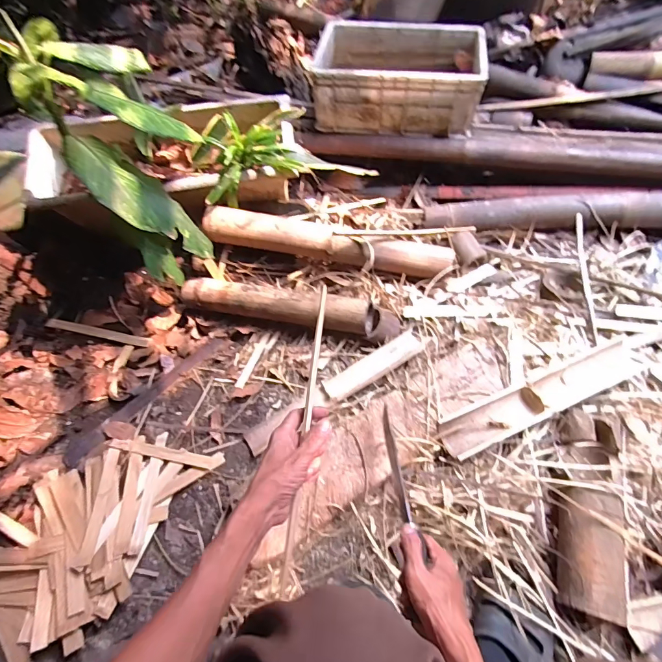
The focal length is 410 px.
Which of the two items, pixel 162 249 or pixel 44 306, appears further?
pixel 44 306

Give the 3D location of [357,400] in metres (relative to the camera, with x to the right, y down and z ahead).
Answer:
(0.052, 0.137, 0.796)

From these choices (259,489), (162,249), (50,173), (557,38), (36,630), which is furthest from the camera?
(557,38)

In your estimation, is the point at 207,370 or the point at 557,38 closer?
the point at 207,370

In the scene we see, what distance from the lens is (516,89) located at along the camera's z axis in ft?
3.573

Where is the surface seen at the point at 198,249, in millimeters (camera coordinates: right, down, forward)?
(-290, -178, 885)

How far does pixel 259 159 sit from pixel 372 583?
0.873 meters

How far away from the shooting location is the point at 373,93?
97.6 centimetres

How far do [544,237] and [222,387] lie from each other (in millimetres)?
822

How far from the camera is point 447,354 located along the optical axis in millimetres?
836

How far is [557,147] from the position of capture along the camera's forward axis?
0.973m

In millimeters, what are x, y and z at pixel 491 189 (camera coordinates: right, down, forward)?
(407, -359, 1029)

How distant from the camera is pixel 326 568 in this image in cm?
65.6

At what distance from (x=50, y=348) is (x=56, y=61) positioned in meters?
0.628

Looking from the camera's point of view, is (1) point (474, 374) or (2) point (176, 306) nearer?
(1) point (474, 374)

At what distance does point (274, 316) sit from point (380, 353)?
0.797 ft

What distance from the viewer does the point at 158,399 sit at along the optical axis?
864mm

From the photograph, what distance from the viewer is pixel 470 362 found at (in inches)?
30.05

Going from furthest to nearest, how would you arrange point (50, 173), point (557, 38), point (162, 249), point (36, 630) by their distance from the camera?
point (557, 38)
point (50, 173)
point (162, 249)
point (36, 630)

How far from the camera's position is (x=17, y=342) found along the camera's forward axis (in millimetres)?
1044

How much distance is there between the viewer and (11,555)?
2.274 feet

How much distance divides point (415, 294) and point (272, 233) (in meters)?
0.349

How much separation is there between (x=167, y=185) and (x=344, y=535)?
0.828 m
